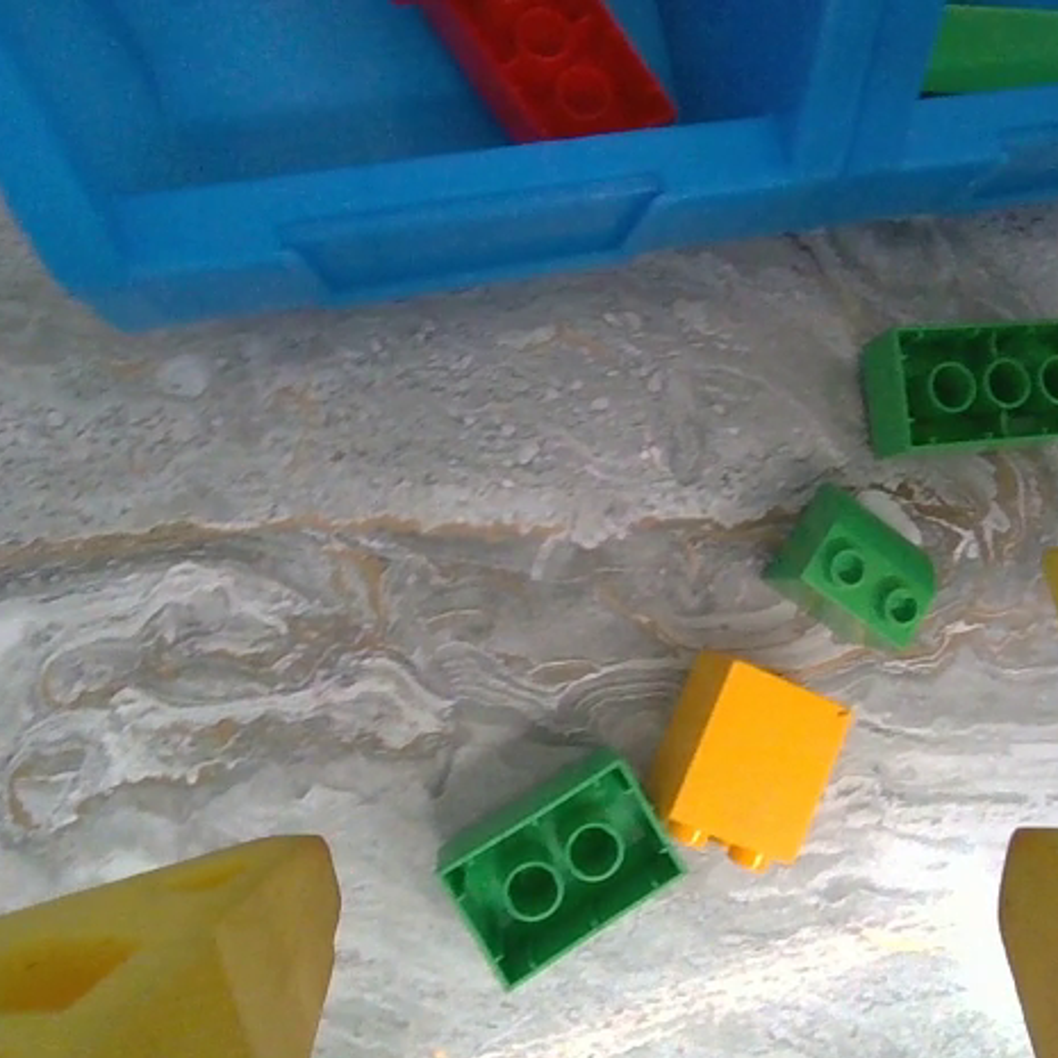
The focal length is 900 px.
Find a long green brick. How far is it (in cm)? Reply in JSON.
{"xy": [990, 385], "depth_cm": 23.9}
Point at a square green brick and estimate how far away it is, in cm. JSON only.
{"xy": [558, 865], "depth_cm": 21.0}
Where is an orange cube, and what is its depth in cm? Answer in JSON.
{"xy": [756, 758], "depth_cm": 20.1}
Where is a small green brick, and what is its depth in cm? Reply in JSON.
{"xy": [852, 563], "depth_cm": 21.0}
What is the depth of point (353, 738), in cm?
21.4
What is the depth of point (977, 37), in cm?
21.9
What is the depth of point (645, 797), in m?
0.221
